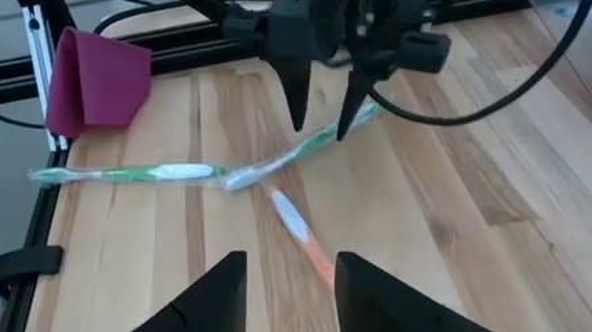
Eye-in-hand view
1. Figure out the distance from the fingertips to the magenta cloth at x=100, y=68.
0.403 meters.
